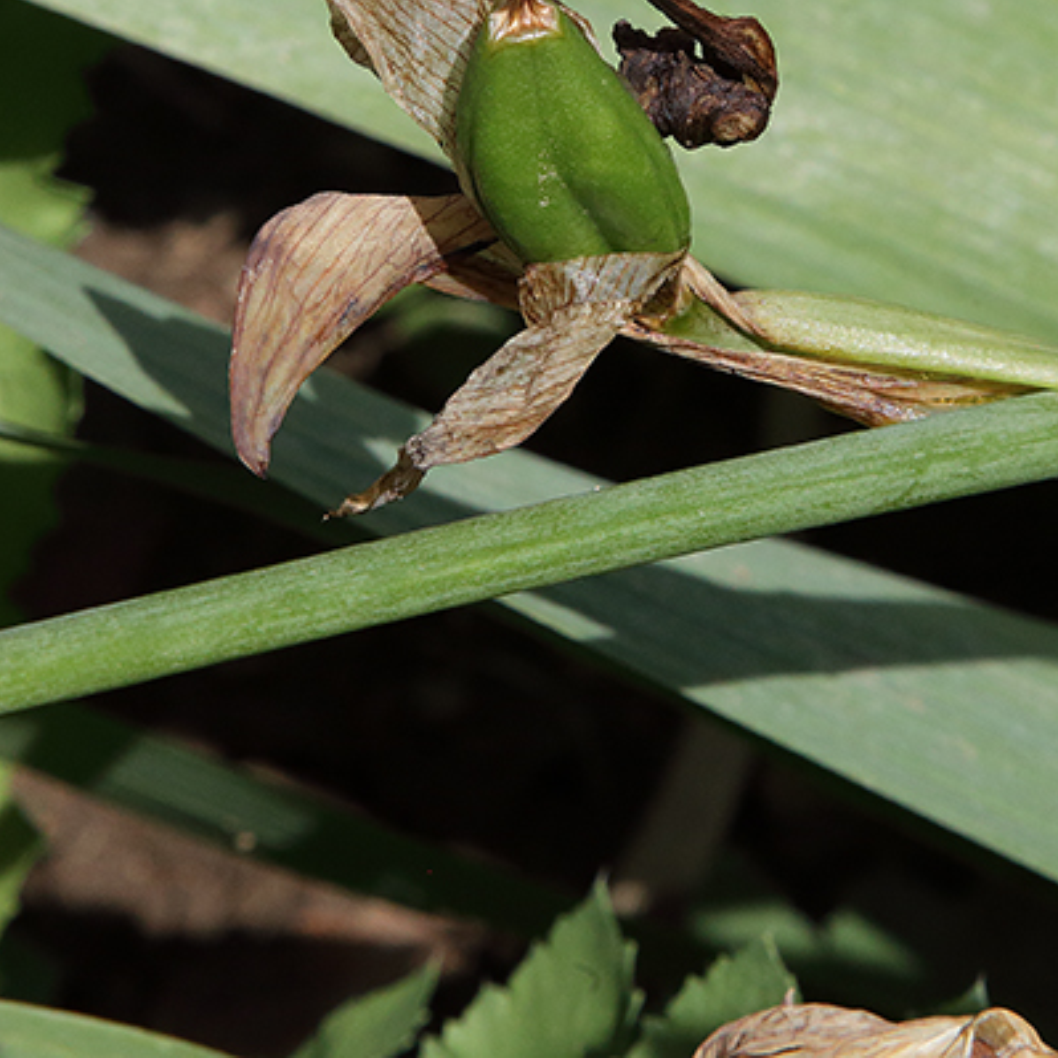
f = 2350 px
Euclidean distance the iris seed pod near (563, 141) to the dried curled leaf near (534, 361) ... 2.2 centimeters
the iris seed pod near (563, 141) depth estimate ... 21.7 centimeters
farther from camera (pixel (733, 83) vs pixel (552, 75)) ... pixel (733, 83)
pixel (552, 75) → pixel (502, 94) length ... 0.5 centimeters
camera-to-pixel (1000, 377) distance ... 23.3 centimeters
